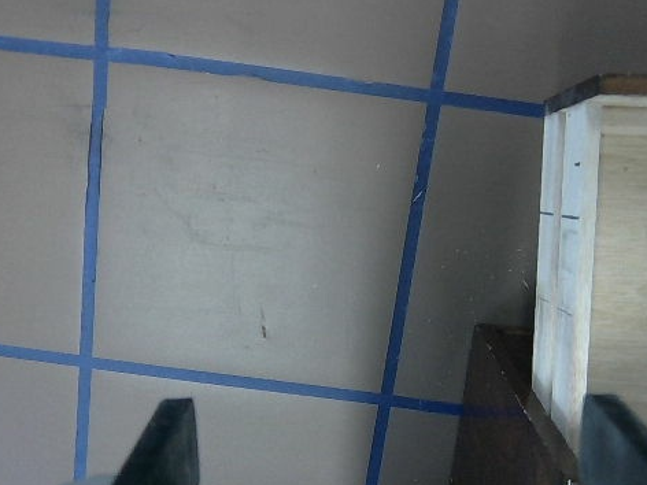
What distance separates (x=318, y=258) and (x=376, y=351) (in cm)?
8.6

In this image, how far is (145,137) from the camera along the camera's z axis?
1.540 ft

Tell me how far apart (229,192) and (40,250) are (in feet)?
0.497

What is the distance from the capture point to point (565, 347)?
0.322 meters

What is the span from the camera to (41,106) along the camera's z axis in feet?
1.536

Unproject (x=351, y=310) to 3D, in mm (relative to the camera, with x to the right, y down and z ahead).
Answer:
(22, 52, 490)

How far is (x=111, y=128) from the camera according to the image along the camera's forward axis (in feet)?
1.539

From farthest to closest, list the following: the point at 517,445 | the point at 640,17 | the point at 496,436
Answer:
the point at 640,17, the point at 496,436, the point at 517,445

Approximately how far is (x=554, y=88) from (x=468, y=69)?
63 millimetres

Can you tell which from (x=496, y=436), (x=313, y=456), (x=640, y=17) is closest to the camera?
(x=496, y=436)

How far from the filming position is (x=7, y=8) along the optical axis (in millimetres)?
455

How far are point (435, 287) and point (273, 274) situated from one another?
4.83 inches

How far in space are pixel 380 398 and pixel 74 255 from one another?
25.9cm

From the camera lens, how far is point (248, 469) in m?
0.521

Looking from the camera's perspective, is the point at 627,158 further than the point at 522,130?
No

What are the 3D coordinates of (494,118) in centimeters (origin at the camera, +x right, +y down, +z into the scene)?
(12.2, -8.9, 45.6)

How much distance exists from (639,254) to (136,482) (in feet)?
1.069

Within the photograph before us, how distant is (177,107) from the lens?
0.464 m

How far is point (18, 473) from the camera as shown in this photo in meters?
0.530

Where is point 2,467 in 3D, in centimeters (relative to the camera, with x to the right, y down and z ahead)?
(-26.3, 18.5, 53.0)

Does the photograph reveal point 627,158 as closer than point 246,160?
Yes

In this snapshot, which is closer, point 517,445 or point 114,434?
point 517,445

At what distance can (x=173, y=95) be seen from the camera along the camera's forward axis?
46.2cm
